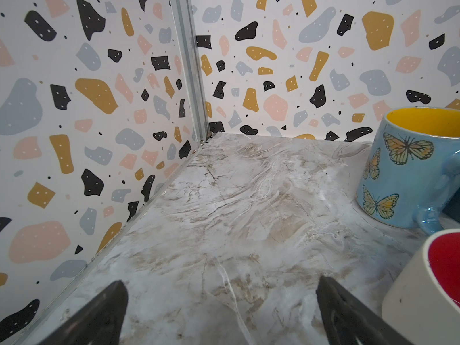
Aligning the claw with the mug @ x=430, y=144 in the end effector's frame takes 193 mm right and 36 mm up.
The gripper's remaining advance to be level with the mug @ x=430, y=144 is 110 mm.
